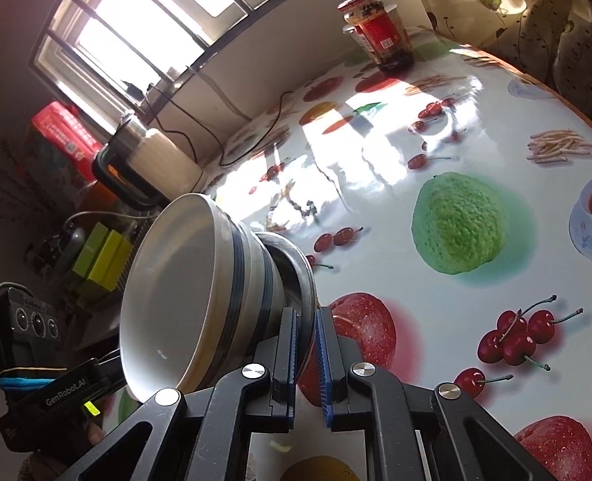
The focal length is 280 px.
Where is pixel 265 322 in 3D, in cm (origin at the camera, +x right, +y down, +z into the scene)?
(-1.3, 3.3, 10.9)

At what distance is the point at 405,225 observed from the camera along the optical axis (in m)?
0.202

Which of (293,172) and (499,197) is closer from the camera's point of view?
(499,197)

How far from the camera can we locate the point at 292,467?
143mm

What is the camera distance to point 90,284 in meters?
0.560

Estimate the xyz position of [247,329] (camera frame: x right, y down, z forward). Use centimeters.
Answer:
(-1.9, 3.4, 10.1)

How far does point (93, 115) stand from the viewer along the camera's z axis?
0.639m

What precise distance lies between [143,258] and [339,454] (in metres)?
0.178

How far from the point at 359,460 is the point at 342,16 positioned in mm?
718

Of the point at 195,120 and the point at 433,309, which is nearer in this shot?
the point at 433,309

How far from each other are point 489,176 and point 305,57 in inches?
21.61

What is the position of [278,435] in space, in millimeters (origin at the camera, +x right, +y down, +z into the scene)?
(-13, 141, 165)

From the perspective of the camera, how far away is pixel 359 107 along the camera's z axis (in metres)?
0.354

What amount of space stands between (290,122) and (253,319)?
453 mm

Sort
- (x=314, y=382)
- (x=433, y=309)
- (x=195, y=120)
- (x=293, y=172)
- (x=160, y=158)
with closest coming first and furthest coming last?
(x=433, y=309), (x=314, y=382), (x=293, y=172), (x=160, y=158), (x=195, y=120)

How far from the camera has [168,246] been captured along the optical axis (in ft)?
0.546

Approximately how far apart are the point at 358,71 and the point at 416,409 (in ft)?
1.763

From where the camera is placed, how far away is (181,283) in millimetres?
162

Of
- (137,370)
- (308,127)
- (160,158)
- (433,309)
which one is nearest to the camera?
(137,370)

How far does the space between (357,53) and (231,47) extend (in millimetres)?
293

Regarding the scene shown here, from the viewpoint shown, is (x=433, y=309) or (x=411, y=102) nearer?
(x=433, y=309)

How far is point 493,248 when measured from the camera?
14.4 centimetres

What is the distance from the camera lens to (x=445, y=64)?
0.939 ft
